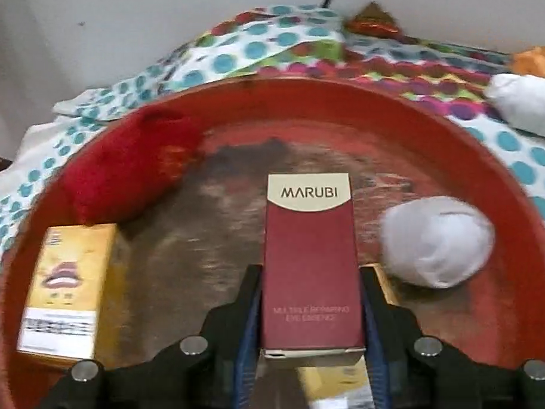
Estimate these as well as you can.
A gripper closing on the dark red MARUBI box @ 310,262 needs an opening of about 2.7cm.
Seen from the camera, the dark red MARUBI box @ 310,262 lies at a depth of 10.4cm.
